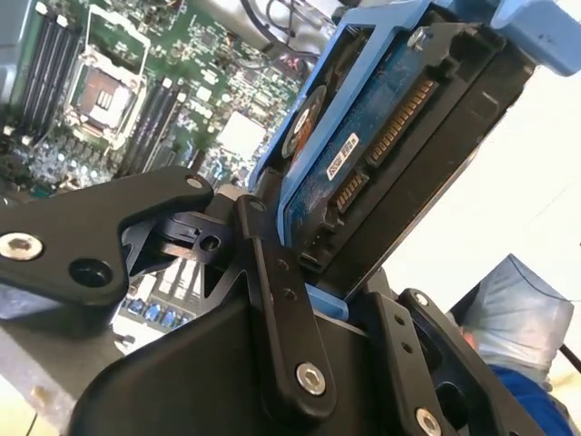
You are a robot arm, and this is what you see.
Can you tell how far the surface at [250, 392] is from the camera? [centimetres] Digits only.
6.4
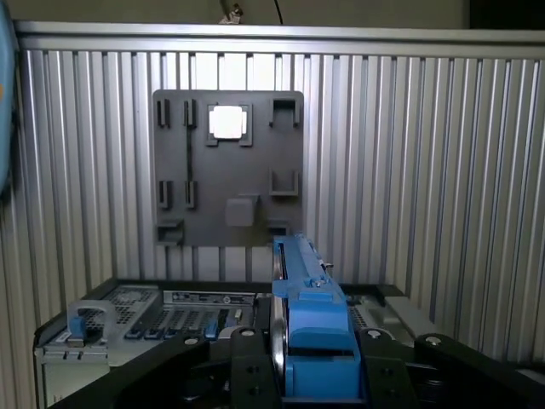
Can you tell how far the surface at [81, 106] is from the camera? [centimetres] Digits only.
45.9
